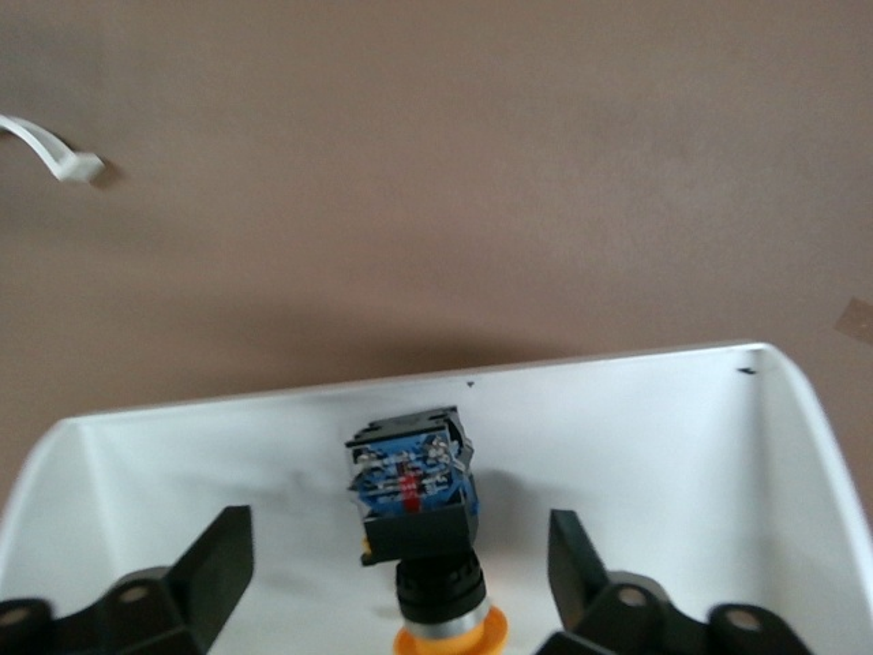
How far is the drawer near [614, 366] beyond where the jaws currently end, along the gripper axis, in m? 0.024 m
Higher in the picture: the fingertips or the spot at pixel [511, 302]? The spot at pixel [511, 302]
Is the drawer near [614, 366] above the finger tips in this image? Yes
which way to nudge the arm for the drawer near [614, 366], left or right Right
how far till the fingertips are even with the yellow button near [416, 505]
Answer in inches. 0.5 in
